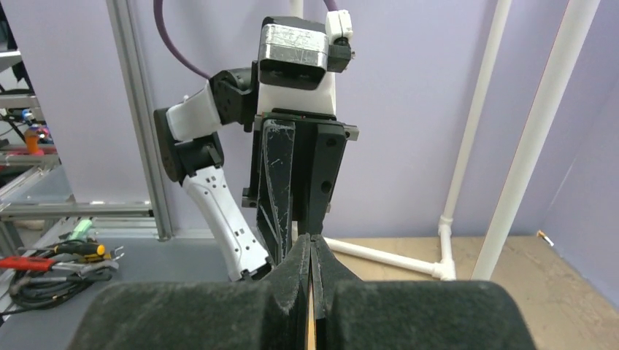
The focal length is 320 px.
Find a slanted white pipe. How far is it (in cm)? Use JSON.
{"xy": [508, 204], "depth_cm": 40.4}
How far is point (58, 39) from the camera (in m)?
0.705
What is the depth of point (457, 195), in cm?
81.4
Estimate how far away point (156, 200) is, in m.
0.746
